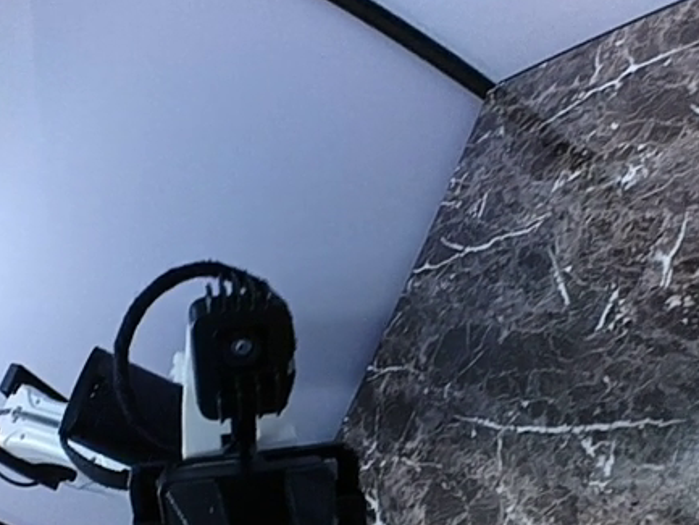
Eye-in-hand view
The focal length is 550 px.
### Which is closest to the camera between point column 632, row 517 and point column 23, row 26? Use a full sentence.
Weighing point column 632, row 517 against point column 23, row 26 for camera distance, the nearer is point column 632, row 517.

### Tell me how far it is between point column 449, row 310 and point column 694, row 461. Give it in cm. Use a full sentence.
As the crow flies, point column 449, row 310 to point column 694, row 461 is 40.7 cm.

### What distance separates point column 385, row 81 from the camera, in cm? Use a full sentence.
Point column 385, row 81 has a depth from the camera of 89.7 cm.

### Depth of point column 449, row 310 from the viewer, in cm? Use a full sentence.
Along the camera's viewing axis, point column 449, row 310 is 68.7 cm out.

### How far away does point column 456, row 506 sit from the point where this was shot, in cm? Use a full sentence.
The range from the camera to point column 456, row 506 is 49.0 cm.

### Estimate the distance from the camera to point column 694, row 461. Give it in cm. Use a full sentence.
Point column 694, row 461 appears at a camera distance of 29.9 cm.

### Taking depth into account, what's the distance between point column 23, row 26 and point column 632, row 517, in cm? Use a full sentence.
The Euclidean distance from point column 23, row 26 to point column 632, row 517 measures 95.5 cm.

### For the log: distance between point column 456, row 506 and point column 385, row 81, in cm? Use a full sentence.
The distance of point column 456, row 506 from point column 385, row 81 is about 67.4 cm.

